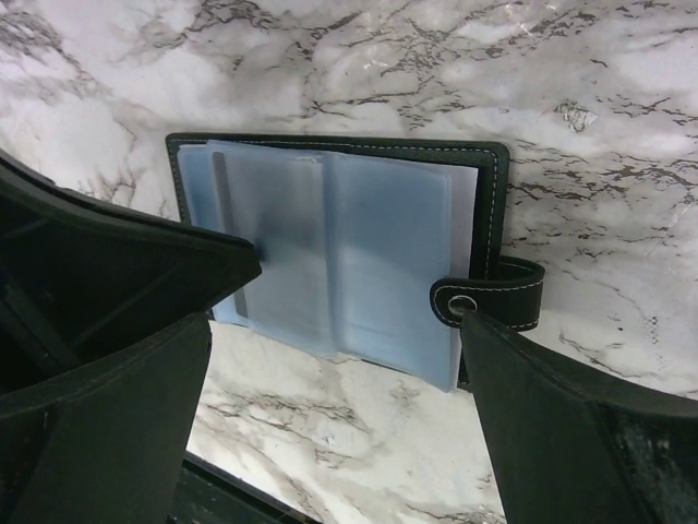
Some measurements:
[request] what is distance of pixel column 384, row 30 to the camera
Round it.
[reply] 15 centimetres.
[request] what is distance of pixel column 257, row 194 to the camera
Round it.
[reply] 18 centimetres.
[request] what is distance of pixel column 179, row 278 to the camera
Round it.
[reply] 17 centimetres.
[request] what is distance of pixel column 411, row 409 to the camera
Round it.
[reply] 21 centimetres.
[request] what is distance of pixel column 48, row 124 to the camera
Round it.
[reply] 26 centimetres.
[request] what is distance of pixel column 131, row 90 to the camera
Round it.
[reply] 21 centimetres.
